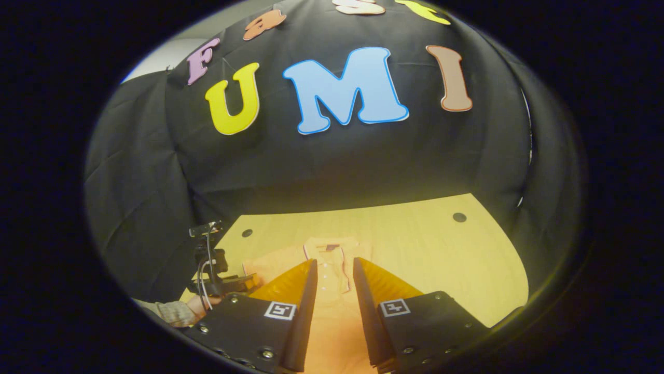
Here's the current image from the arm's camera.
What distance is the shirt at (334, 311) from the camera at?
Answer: Maybe 30.4 centimeters.
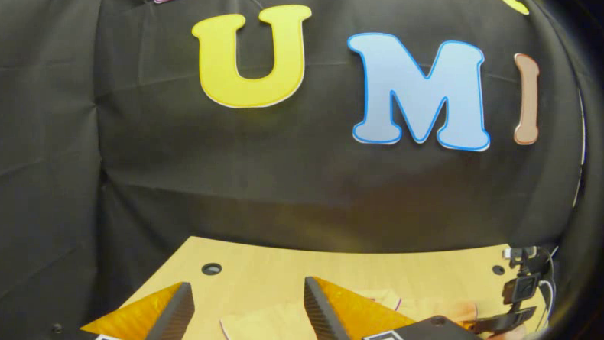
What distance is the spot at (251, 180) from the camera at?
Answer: Maybe 69.0 centimeters.
